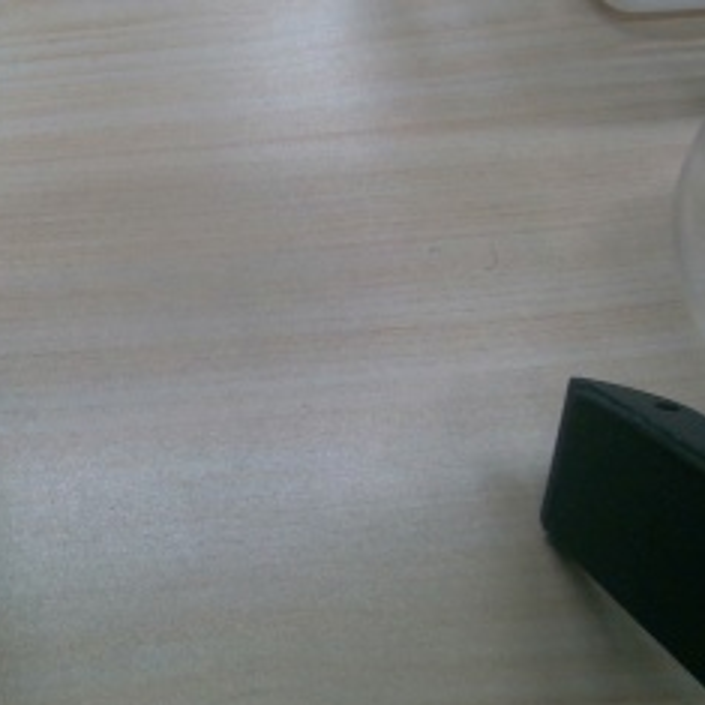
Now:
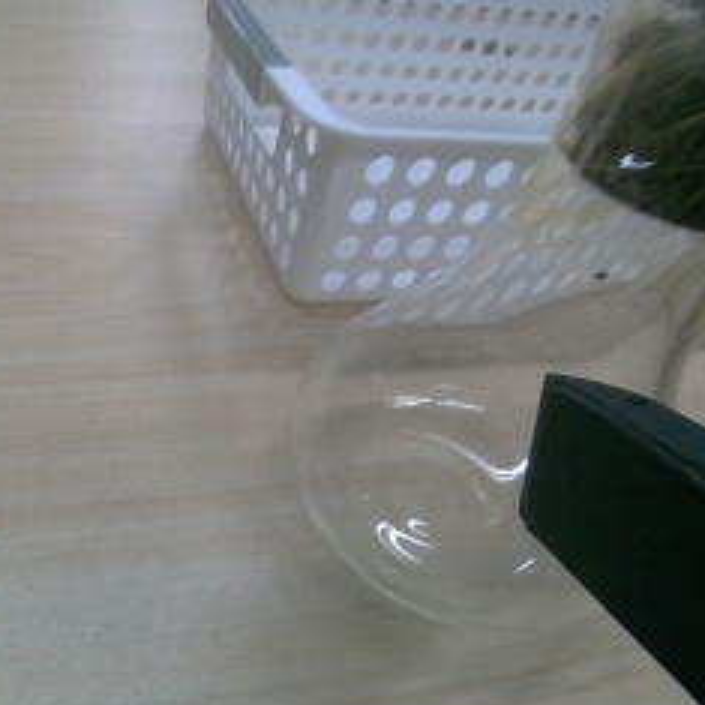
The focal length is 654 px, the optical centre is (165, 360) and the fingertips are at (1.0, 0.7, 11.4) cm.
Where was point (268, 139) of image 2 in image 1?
out of view
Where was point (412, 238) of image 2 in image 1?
out of view
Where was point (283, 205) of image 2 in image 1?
out of view
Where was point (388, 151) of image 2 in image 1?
out of view
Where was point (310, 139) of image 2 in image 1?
out of view
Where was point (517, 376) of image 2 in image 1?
out of view
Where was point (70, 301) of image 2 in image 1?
[251, 25]
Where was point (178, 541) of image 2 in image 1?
[469, 394]
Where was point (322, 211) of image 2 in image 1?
out of view
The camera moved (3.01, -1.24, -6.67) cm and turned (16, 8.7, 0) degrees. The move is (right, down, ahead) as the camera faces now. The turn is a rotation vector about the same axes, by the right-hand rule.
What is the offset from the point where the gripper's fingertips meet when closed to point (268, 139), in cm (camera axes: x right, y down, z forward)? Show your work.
Same point in image 1: out of view, so can't triangulate
Depth by eye ≈ 25.0 cm
Right of the camera = (x − centre x) × depth ÷ focal length = (268 − 165) × 25.0 ÷ 654 = 3.9 cm
Down from the camera = (y − centre y) × depth ÷ focal length = (139 − 360) × 25.0 ÷ 654 = -8.4 cm
From the fingertips = (right, down, depth) − fingertips = (3.9, -8.4, 25.0) − (1.0, 0.7, 11.4) = (2.9, -9.1, 13.6) cm
Between the fingers? no
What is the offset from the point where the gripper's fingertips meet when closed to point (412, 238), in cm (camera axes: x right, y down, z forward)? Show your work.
Same point in image 1: out of view, so can't triangulate
Depth by eye ≈ 22.4 cm
Right of the camera = (x − centre x) × depth ÷ focal length = (412 − 165) × 22.4 ÷ 654 = 8.5 cm
Down from the camera = (y − centre y) × depth ÷ focal length = (238 − 360) × 22.4 ÷ 654 = -4.2 cm
From the fingertips = (right, down, depth) − fingertips = (8.5, -4.2, 22.4) − (1.0, 0.7, 11.4) = (7.5, -4.9, 11.0) cm
Between the fingers? no
